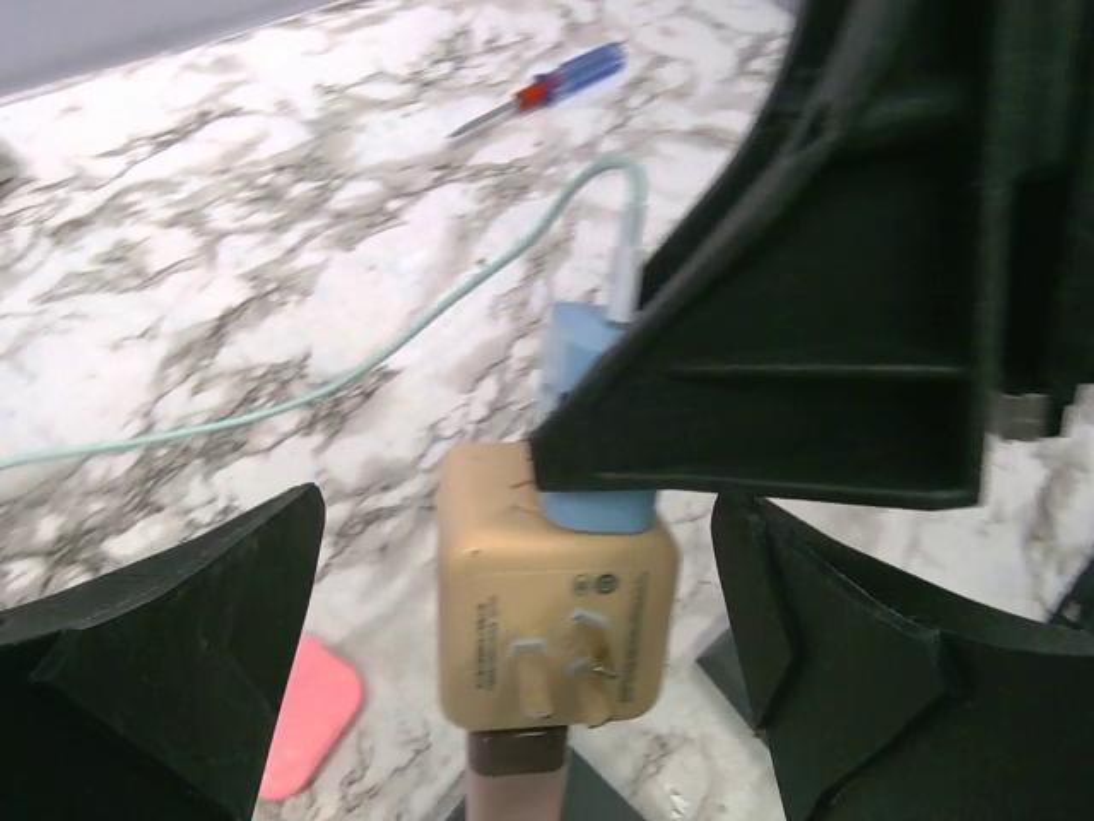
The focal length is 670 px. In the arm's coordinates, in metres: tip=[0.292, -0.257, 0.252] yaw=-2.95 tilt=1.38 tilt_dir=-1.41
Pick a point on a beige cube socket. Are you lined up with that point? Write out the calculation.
Beige cube socket: pixel (552, 616)
Where the gripper would land if lowered straight down: (522, 503)
Offset right in the image ~ 0.009 m
Offset up in the image ~ -0.021 m
Image right, in the arm's axes = (cos(yaw), sin(yaw)) = (cos(-2.95), sin(-2.95)) = (-0.982, -0.190)
Image up, in the arm's axes = (-sin(yaw), cos(yaw)) = (0.190, -0.982)
Move = offset right * image right + offset up * image up = 0.009 * (-0.982, -0.190) + (-0.021) * (0.190, -0.982) = (-0.013, 0.019) m
Target = tip + move = (0.292, -0.257) + (-0.013, 0.019) = (0.279, -0.238) m
Length of the move = sqrt((-0.013)**2 + 0.019**2) = 0.023 m
Lined up (within 0.02 m)? 0.023 >= 0.02, so no
